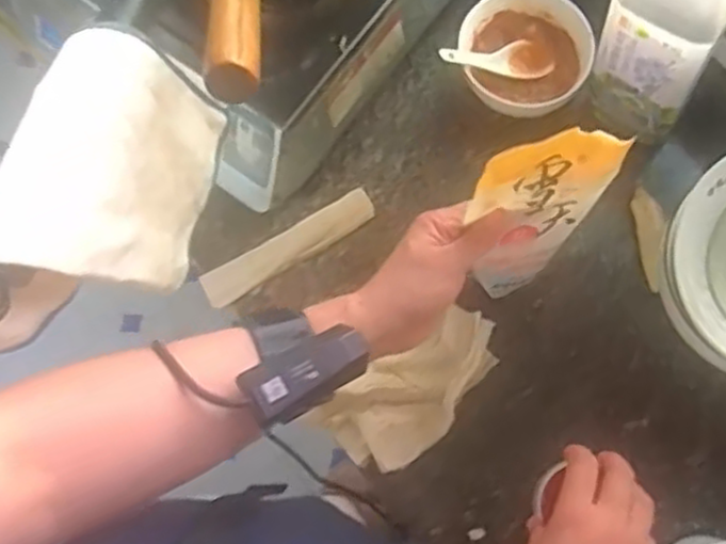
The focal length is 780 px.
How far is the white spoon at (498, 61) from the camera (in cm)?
68.4
